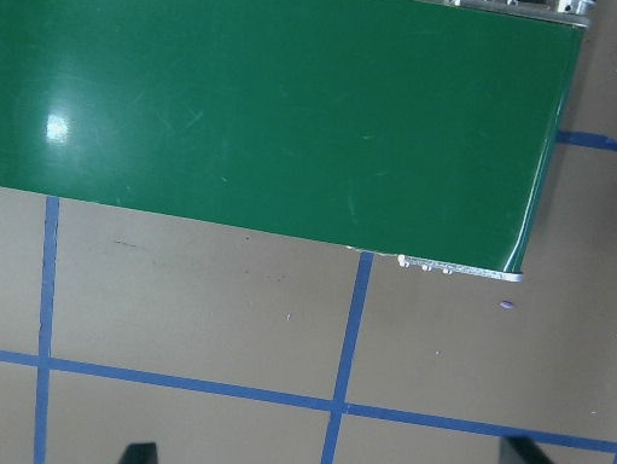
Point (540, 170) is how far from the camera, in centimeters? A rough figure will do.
It's 35 cm away.
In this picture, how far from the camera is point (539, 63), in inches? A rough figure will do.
Close to 13 in.
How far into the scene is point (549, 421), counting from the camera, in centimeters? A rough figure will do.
Roughly 47 cm.
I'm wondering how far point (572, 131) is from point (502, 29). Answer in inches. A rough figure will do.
I get 5 in.
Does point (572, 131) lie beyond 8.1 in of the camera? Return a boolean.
True
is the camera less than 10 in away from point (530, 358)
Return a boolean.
False
